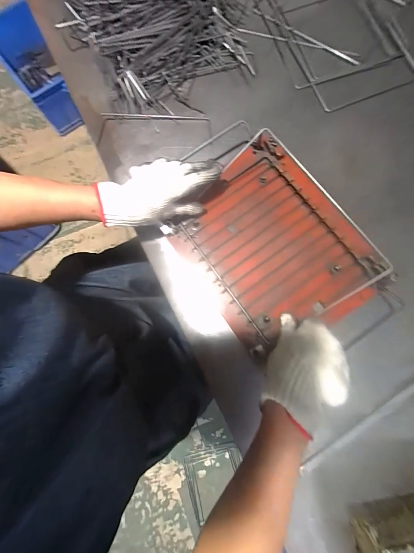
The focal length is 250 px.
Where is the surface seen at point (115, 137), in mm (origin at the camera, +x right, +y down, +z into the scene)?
(-170, -257, 455)

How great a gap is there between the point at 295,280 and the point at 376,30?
19.91 inches

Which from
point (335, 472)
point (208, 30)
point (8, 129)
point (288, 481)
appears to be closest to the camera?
point (288, 481)

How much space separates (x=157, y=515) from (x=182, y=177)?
1.201 meters

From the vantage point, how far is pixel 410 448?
330 millimetres

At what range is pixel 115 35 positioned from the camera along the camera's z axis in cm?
44.7

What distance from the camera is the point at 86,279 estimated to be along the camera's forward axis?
45.9 centimetres

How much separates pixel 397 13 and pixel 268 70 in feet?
0.878

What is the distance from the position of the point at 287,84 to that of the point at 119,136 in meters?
0.321

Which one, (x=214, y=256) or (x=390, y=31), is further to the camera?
(x=390, y=31)

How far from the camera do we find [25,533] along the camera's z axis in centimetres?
14.3

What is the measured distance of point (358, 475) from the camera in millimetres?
323

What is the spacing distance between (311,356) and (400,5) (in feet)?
2.247

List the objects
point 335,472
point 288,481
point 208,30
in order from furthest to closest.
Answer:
point 208,30
point 335,472
point 288,481

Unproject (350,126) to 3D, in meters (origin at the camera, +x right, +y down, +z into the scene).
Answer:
(0.260, -0.271, 0.445)

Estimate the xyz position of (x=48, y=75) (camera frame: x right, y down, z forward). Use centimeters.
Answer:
(-85.5, -108.2, 132.4)

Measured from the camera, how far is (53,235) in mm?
1180

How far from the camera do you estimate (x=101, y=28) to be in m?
0.446

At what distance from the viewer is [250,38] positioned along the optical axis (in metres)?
0.468

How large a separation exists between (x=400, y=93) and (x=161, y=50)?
0.430 meters

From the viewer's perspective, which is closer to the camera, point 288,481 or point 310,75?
point 288,481

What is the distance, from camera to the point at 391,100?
0.436 meters
